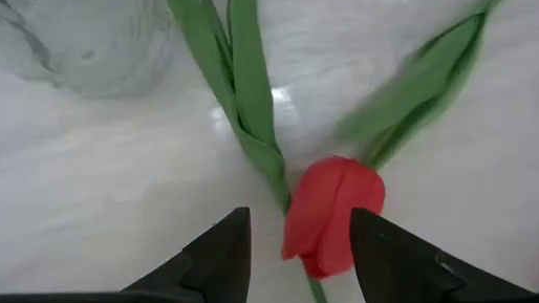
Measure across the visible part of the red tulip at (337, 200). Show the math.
True span: about 4.2 cm
Edges: (304, 264), (358, 162)
Span in pixels = sqrt((358 - 304)^2 + (264 - 162)^2) = 115 px
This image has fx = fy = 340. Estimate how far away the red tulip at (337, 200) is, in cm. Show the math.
Depth = focal length * true span / span in pixels = 340 * 4.2 / 115 = 12.4 cm
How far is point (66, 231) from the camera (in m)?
0.146
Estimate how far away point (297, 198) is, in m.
0.124
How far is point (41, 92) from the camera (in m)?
0.144
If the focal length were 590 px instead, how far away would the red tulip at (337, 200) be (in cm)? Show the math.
Depth = focal length * true span / span in pixels = 590 * 4.2 / 115 = 21.5 cm
